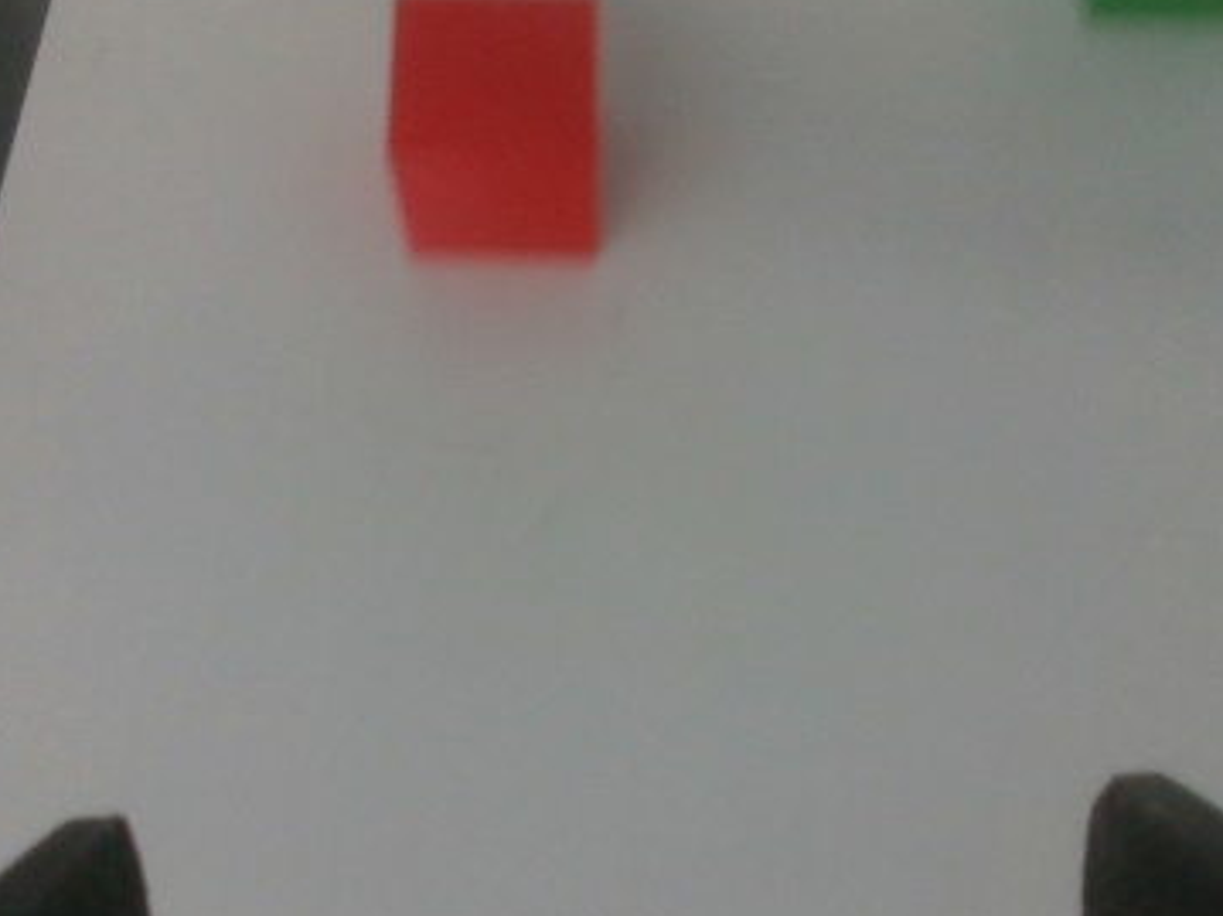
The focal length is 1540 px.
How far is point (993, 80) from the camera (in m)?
0.42
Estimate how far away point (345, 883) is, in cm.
34.8
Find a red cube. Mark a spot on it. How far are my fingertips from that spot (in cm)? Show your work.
Where the fingertips would meet: at (647, 888), depth ≈ 11.9 cm
Red cube: at (495, 49), depth ≈ 36.2 cm
Ahead = object depth - fingertip depth = 36.2 - 11.9 = 24.3 cm
Right of the fingertips ≈ -2.8 cm
Down from the fingertips ≈ -13.9 cm
Total distance = √(ahead² + right² + down²) = √(24.3² + (-2.8)² + (-13.9)²) = 28.1 cm
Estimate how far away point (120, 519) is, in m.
0.38
